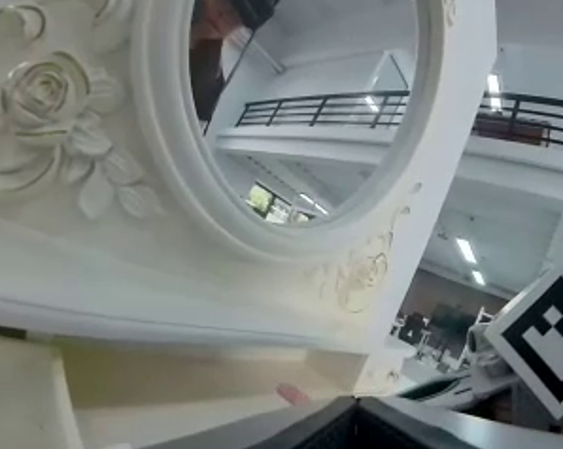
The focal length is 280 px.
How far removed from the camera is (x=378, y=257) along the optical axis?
0.522 metres

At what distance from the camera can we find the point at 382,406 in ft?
0.273

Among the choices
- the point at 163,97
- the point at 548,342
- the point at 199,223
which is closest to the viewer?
the point at 548,342

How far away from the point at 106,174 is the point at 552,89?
4.355m

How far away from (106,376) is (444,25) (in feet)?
2.447

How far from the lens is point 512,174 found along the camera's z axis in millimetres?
2020

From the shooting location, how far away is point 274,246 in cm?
35.4

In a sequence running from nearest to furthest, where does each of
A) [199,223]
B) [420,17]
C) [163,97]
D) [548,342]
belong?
1. [548,342]
2. [163,97]
3. [199,223]
4. [420,17]

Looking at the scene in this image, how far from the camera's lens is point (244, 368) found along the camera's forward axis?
13.60 inches

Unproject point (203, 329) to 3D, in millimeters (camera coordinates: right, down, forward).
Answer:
(-57, 72, 195)

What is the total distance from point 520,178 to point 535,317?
2719 millimetres

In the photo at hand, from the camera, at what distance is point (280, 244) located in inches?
14.13

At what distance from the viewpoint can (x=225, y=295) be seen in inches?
13.34

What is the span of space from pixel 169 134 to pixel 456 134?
2.466 ft

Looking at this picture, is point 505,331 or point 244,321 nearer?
point 505,331

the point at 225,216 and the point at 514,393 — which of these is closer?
the point at 514,393

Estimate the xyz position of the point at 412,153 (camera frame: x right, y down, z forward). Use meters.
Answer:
(0.246, -0.143, 0.507)

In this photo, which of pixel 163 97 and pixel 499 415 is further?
pixel 163 97

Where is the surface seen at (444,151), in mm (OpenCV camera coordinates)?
(408, -199, 649)

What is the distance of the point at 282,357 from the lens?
41.5 cm

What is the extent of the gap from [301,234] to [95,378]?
0.280 meters

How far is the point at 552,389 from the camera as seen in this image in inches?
3.43

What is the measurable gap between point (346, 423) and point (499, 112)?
11.890ft
